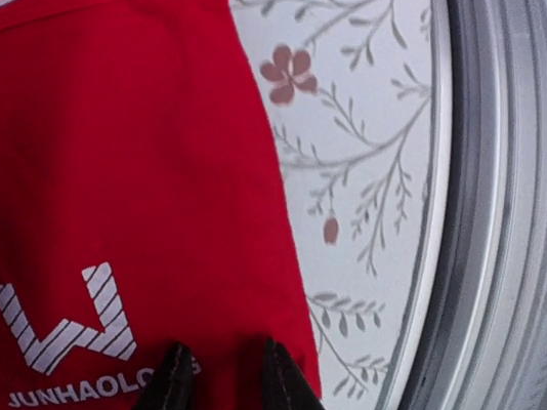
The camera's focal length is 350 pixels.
**Question:** Shift the hand to face the red cloth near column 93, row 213: how much over and up or down?
**Answer:** 34 mm left, then 43 mm up

**Question:** How much more forward travel do the fingers need to be level with the red cloth?
**Answer:** 9 mm

